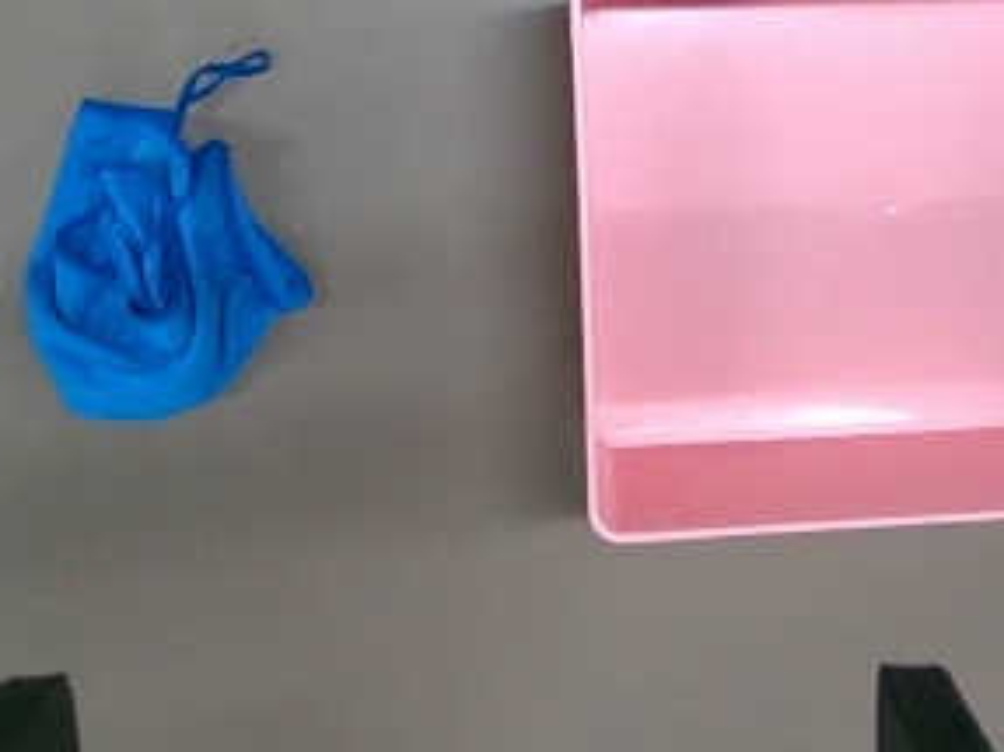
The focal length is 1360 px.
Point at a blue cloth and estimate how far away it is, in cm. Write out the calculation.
Position in the image: (159, 281)
Edge pixels: (132, 107), (189, 406)
Apparent size = sqrt((189 - 132)^2 + (406 - 107)^2) = 304 px
Physical size ≈ 14.2 cm
Distance = focal length * physical size / apparent size = 1360 * 14.2 / 304 = 63.5 cm
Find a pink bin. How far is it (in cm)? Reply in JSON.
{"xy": [960, 239], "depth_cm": 66.3}
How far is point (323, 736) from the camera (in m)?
0.682
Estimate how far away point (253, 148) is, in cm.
64.5
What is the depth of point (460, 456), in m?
0.668
